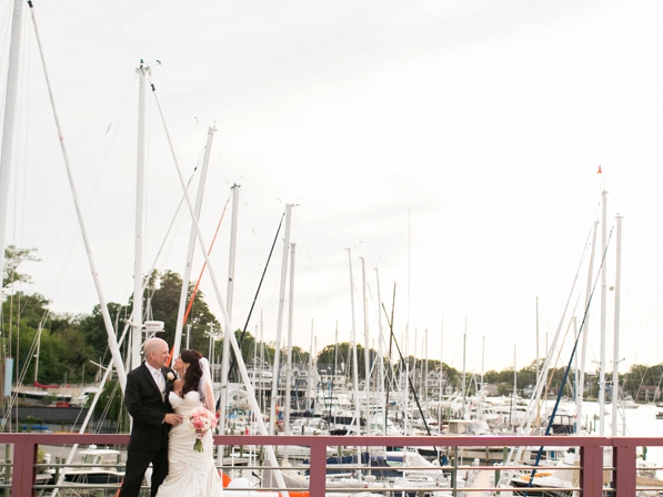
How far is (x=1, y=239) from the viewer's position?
17346 mm

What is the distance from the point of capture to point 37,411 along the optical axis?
70712 millimetres

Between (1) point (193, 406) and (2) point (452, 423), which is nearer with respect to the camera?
(1) point (193, 406)

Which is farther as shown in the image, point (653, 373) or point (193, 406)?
point (653, 373)

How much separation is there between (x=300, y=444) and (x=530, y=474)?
961 inches

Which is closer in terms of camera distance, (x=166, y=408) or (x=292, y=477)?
(x=166, y=408)

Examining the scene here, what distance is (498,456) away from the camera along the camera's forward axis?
5807 centimetres

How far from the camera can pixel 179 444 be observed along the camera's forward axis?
8.15 metres

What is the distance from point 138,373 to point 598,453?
523 centimetres

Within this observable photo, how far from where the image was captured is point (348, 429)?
165ft

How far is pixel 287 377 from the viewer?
114 ft

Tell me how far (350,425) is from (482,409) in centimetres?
1760

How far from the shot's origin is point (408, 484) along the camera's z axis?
32666 millimetres

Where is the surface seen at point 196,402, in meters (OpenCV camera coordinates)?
(-1.40, 1.59, 8.16)

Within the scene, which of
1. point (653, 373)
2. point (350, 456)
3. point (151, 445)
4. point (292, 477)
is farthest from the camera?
point (653, 373)

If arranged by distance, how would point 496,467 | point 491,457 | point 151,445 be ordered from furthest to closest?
point 491,457 > point 496,467 > point 151,445

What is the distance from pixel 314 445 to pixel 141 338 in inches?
556

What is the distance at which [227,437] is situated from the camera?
8.62 metres

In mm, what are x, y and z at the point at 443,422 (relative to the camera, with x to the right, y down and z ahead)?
(8835, 13708, 61929)

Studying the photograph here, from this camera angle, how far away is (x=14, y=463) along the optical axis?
28.4ft

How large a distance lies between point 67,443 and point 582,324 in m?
28.0

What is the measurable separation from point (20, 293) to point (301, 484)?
48368 millimetres

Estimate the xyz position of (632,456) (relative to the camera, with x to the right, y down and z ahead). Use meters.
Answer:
(3.48, 2.41, 9.06)
